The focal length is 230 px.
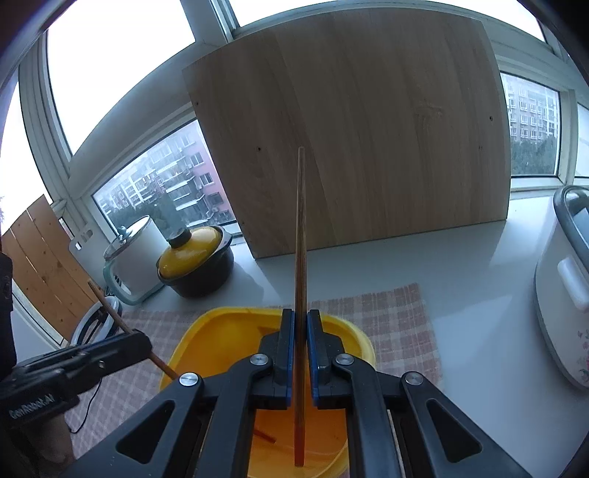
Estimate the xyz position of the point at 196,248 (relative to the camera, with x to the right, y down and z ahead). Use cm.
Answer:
(-17.8, -1.4, 37.6)

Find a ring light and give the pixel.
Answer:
[96, 324]

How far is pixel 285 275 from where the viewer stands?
0.38m

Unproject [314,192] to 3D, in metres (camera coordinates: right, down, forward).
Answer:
(0.030, -0.106, 0.361)

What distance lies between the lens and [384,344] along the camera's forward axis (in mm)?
235

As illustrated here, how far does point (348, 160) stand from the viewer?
0.32m

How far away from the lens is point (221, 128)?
1.014ft

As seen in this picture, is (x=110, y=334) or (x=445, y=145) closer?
(x=445, y=145)

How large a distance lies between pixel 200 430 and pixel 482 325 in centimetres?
30.7

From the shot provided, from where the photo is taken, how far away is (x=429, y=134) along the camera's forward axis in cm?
27.0

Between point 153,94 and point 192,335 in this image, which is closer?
point 192,335

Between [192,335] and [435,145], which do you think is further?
[435,145]

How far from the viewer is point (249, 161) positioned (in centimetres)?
34.1

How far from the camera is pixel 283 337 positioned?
0.317 ft

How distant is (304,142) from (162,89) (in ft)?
0.99

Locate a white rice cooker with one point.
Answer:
(567, 287)

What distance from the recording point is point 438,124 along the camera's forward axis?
10.09 inches

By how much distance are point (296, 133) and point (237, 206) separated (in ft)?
0.54

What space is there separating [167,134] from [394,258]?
52.3 cm
